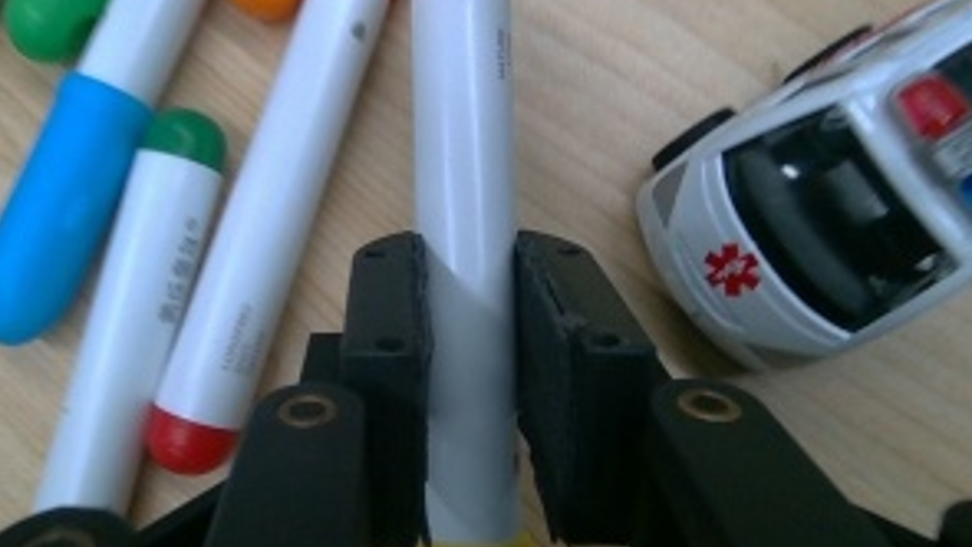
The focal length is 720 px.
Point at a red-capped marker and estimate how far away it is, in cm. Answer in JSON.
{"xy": [242, 321], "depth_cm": 11.7}
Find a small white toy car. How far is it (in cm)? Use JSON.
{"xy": [838, 199], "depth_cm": 9.7}
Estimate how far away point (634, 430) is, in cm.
7.3
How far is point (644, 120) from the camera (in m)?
0.132
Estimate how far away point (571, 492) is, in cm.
7.5
